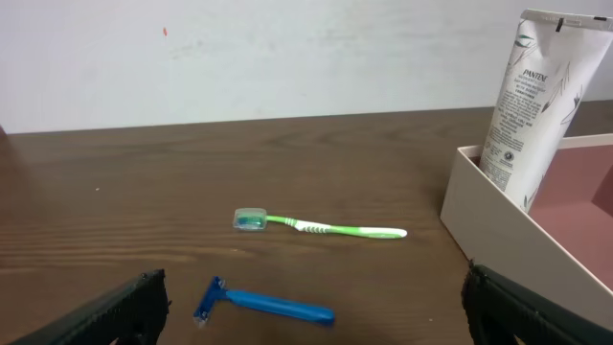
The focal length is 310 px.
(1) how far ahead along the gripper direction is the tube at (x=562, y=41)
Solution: About 15.7 centimetres.
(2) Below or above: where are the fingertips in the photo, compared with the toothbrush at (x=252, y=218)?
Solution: In the photo, the fingertips are below the toothbrush at (x=252, y=218).
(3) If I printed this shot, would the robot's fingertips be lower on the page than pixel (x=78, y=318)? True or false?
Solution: False.
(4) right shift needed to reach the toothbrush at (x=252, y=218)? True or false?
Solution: False
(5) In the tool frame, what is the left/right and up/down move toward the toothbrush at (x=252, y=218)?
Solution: It's 6.2 centimetres left and 12.6 centimetres down.
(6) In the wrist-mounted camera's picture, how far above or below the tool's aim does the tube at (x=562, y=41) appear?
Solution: Jog 6.0 centimetres up.
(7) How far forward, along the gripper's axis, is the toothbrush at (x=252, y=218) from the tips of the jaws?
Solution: The toothbrush at (x=252, y=218): 21.8 centimetres.
